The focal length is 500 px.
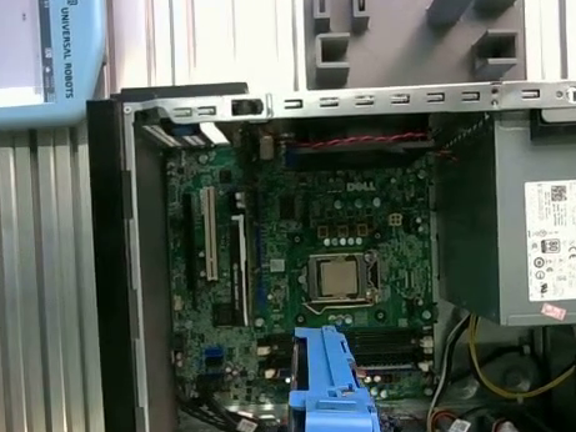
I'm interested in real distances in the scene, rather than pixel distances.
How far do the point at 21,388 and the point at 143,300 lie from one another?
26.1 cm

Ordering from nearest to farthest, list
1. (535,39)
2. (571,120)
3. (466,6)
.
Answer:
(571,120), (466,6), (535,39)

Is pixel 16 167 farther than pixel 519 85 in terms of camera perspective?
Yes

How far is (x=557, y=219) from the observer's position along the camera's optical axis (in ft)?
1.039

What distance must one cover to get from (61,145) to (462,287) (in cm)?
39.4

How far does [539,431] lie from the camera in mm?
401

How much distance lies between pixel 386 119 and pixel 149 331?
230mm

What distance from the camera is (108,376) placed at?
0.305 metres

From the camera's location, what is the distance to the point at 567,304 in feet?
1.028

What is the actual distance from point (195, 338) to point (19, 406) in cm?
19.6

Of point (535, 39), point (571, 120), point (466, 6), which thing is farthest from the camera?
point (535, 39)

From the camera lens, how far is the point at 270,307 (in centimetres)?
45.8

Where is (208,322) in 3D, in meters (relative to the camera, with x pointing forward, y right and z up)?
(0.459, -0.075, -0.100)

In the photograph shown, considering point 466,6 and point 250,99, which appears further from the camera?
point 466,6

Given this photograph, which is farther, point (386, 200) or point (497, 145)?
point (386, 200)

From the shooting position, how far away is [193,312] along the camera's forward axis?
46.0 cm

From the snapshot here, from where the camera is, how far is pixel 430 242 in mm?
460

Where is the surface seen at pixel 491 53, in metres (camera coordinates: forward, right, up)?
(0.461, 0.187, 0.149)

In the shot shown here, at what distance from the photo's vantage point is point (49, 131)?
1.606 feet

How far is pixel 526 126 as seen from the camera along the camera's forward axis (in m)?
0.320

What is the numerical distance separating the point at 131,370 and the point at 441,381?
0.282m

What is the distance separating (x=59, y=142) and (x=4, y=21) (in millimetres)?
113

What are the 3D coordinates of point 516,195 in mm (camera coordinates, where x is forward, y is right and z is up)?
(318, 148, 13)
